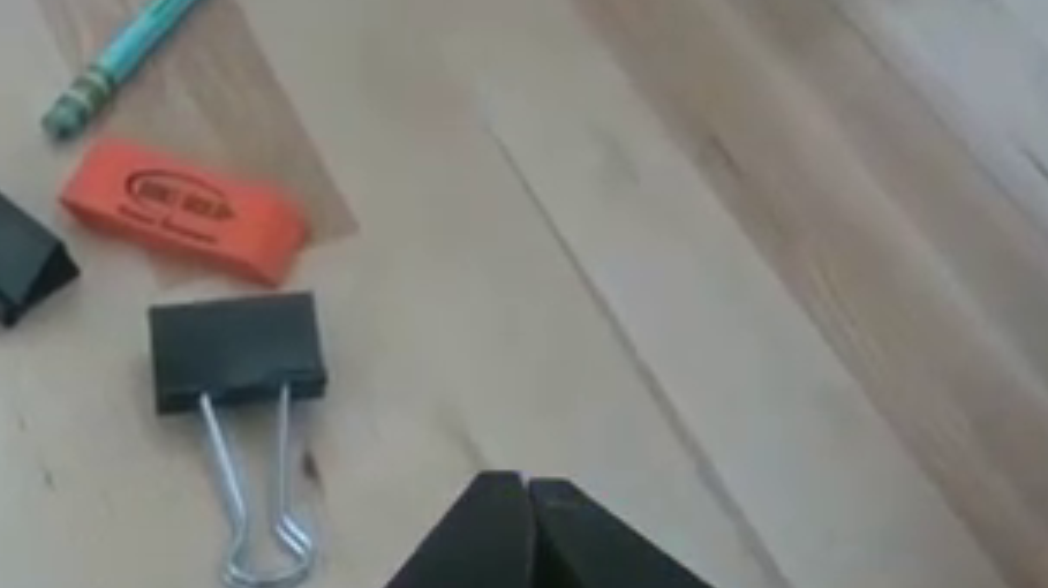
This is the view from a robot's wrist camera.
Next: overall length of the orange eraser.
5 centimetres

